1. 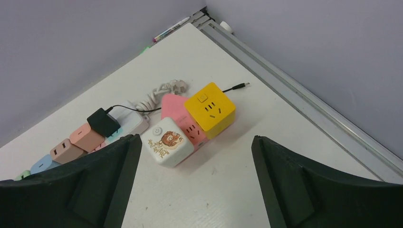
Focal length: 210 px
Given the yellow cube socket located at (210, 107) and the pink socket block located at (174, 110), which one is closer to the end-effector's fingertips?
The yellow cube socket.

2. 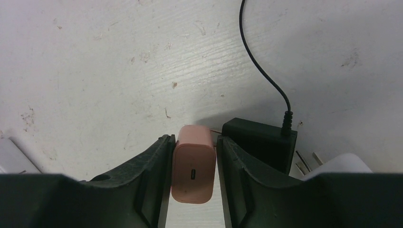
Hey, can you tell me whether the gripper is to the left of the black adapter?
Yes.

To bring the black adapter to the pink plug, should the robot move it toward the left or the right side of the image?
Left.

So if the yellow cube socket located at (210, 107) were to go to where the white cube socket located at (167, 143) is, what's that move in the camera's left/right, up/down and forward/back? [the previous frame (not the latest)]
Left 2.5 inches; down 2.1 inches; back 0.4 inches.

